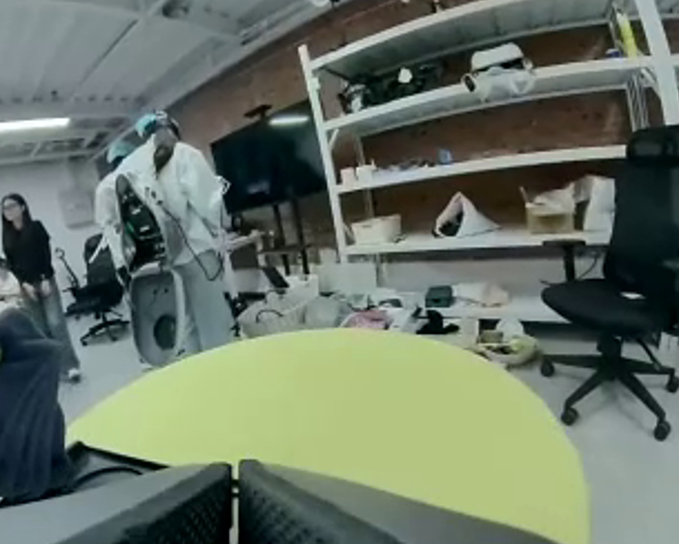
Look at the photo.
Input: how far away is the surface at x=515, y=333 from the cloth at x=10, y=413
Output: Somewhere around 2.19 m.
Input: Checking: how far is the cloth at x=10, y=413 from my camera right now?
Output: The depth is 0.14 m.
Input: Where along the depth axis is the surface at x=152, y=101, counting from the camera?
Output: 3.82 m or so.
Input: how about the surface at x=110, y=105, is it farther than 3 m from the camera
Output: Yes.
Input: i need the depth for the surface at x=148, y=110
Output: Roughly 3.89 m from the viewpoint.
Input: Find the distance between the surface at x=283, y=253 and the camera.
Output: Roughly 2.99 m.
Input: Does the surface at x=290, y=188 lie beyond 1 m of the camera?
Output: Yes.
